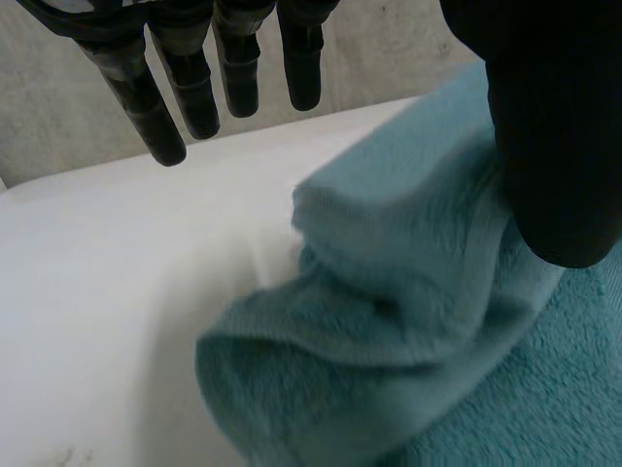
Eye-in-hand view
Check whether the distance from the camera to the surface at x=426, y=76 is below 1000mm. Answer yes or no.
yes
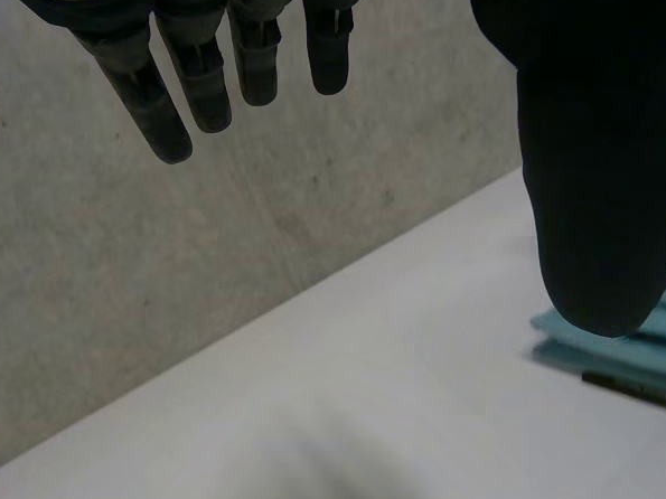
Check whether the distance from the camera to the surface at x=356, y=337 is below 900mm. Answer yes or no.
yes
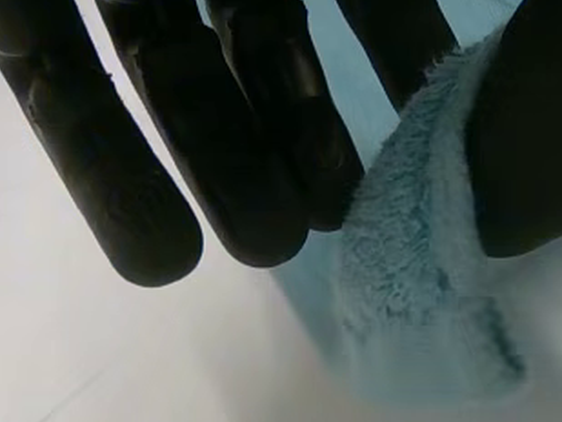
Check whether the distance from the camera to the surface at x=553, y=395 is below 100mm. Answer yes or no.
no
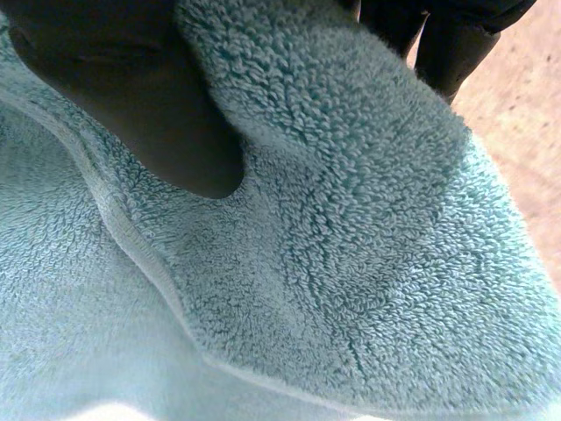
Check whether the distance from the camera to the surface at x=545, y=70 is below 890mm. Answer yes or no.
yes
